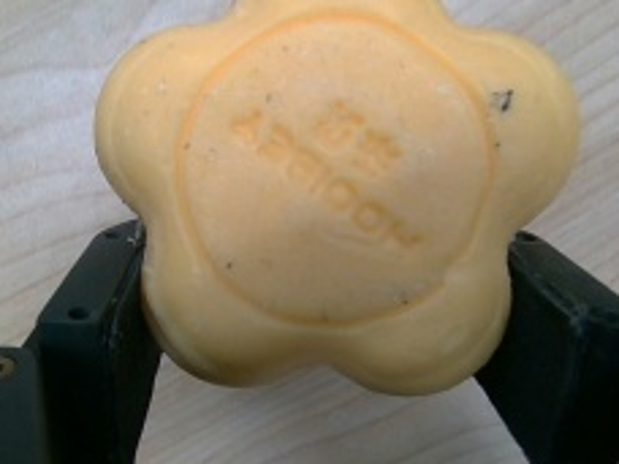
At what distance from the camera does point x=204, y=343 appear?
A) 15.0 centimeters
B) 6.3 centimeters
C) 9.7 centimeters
B

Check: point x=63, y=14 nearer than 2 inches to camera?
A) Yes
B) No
B

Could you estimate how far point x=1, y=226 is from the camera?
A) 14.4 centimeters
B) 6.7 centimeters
A

